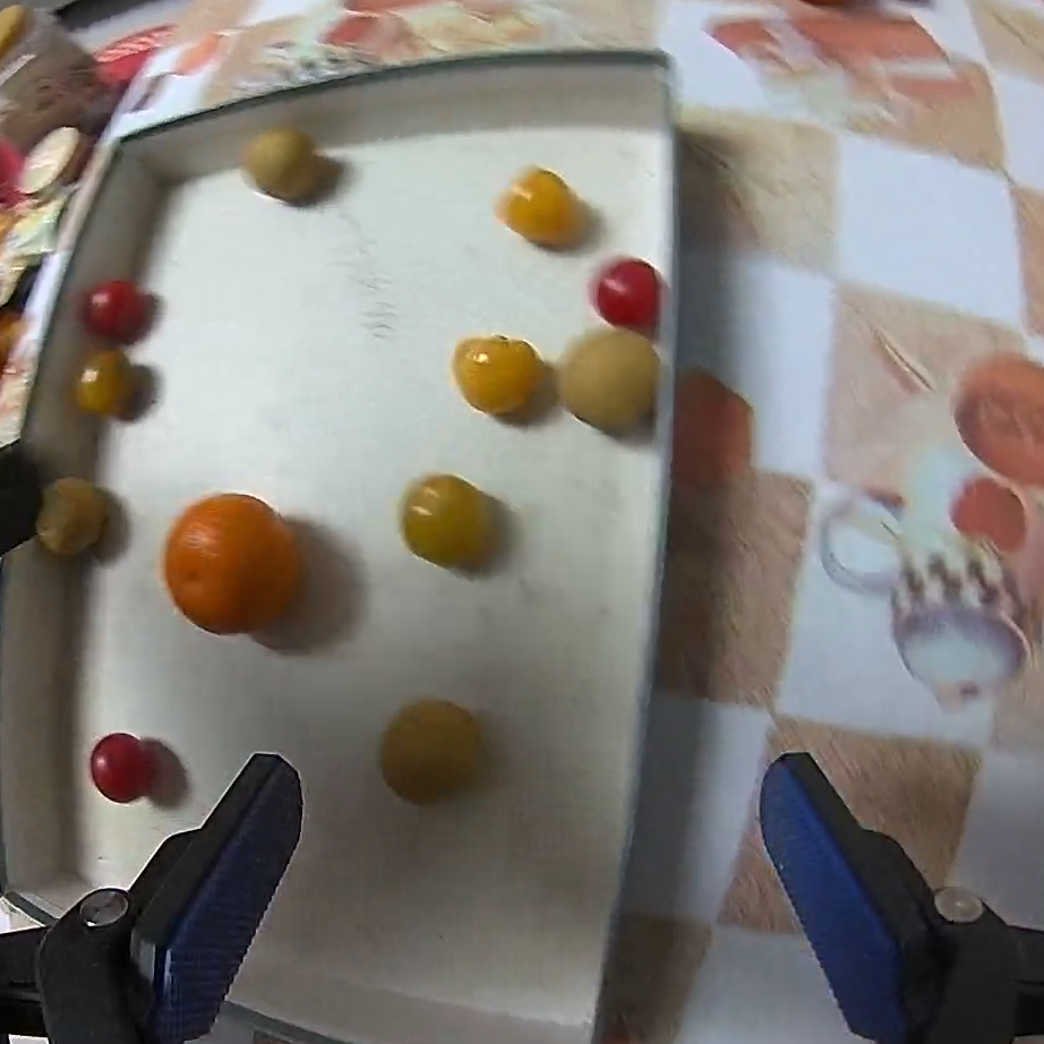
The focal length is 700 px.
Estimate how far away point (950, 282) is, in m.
0.17
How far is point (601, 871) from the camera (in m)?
0.18
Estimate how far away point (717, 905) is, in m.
0.17
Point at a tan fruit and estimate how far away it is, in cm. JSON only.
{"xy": [430, 752], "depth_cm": 16.4}
